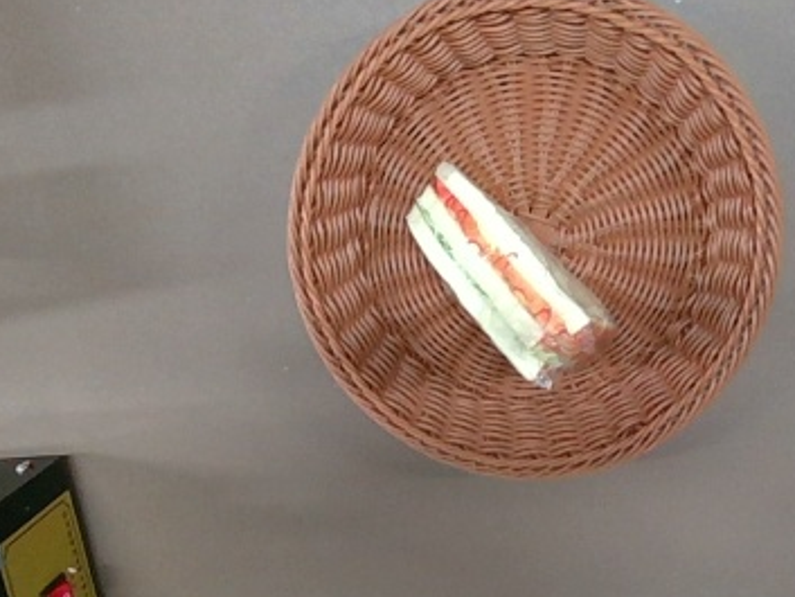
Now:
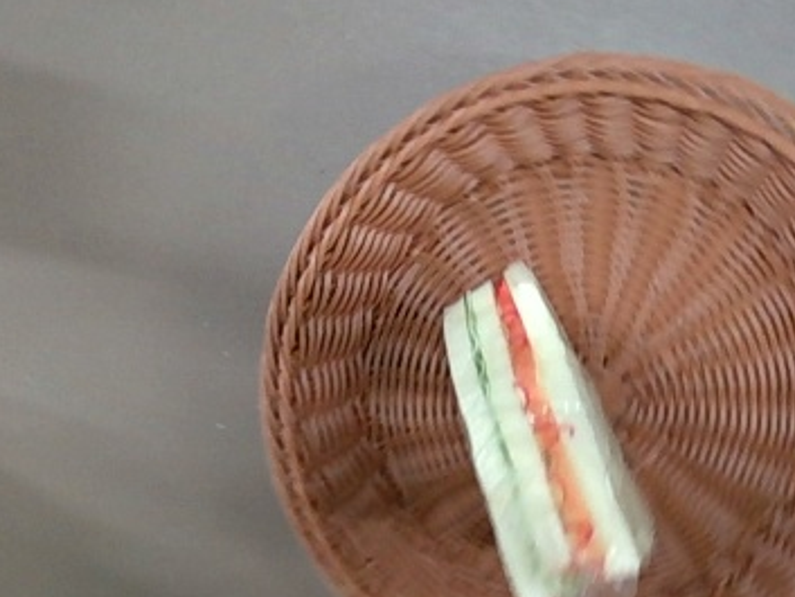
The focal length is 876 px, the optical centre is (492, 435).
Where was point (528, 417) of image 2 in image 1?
[484, 259]
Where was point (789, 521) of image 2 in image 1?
[706, 273]
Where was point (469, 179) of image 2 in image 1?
[387, 119]
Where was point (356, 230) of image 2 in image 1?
[325, 184]
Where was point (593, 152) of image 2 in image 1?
[463, 66]
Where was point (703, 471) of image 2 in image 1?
[632, 262]
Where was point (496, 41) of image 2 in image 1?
[369, 17]
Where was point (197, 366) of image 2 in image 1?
[253, 332]
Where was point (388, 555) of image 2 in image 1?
[436, 408]
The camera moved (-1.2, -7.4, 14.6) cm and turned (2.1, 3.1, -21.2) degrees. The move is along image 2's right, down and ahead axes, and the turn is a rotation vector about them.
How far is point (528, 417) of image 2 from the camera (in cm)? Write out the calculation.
Same point in image 1: (484, 259)
Lens distortion: small
With the camera's turn undone = (484, 259) rotated by (-2.1, -3.1, 21.2) degrees = (496, 292)
Disparity in y = 292 - 417 = -125 px
Pixels from centre = 292 - 435 = -143 px
Depth = (focal length * move down - pixels from centre * move ahead) / disparity = (876 * (-7.4) - (-143) * 14.6) / (-125) = (-6482.4 - (-2087.8)) / (-125) = -4394.6 / (-125) = 35.2 cm
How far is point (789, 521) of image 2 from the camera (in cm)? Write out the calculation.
Same point in image 1: (706, 273)
Lens distortion: small
With the camera's turn undone = (706, 273) rotated by (-2.1, -3.1, 21.2) degrees = (694, 385)
Disparity in y = 385 - 521 = -136 px
Pixels from centre = 385 - 435 = -50 px
Depth = (focal length * move down - pixels from centre * move ahead) / disparity = (876 * (-7.4) - (-50) * 14.6) / (-136) = (-6482.4 - (-730)) / (-136) = -5752.4 / (-136) = 42.3 cm
